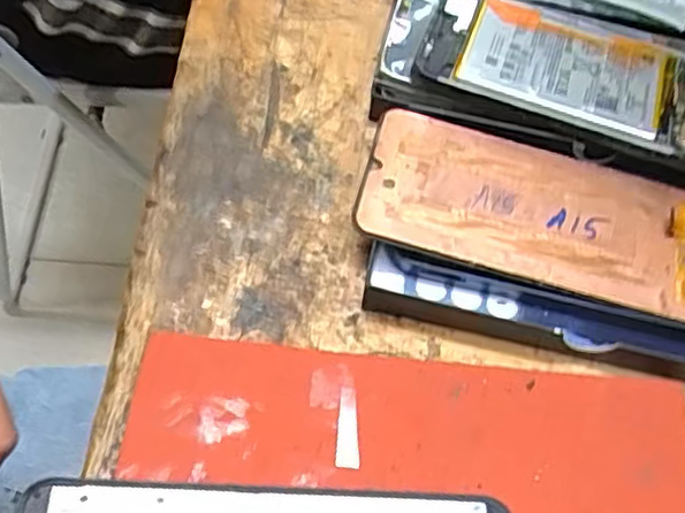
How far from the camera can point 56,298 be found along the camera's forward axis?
3.589 ft

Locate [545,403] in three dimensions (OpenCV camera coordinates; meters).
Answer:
(0.076, 0.055, 0.273)

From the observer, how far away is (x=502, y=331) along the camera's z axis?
0.937 feet

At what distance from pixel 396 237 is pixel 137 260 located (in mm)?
105

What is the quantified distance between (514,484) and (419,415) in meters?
0.041

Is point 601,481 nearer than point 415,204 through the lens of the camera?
Yes

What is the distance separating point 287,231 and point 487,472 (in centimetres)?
12.9

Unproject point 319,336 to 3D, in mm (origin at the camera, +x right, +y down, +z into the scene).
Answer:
(-9, 32, 288)

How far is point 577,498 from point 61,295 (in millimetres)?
978

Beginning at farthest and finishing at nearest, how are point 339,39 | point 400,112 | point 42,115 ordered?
1. point 42,115
2. point 339,39
3. point 400,112

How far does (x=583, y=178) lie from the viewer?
0.325 metres

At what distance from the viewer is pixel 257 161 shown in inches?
13.22

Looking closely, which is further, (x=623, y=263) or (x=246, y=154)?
(x=246, y=154)

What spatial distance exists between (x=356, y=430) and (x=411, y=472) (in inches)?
0.96

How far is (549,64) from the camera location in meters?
0.346

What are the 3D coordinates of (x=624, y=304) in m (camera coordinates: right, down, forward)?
(0.112, 0.019, 0.292)

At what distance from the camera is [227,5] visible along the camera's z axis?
1.289 ft

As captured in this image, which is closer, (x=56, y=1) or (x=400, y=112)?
(x=400, y=112)

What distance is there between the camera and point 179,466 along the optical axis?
9.78 inches

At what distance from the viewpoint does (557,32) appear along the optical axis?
14.12 inches

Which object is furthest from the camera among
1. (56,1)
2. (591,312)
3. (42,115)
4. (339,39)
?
(42,115)

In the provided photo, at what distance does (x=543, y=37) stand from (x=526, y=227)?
4.10 inches

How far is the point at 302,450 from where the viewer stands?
25.5cm
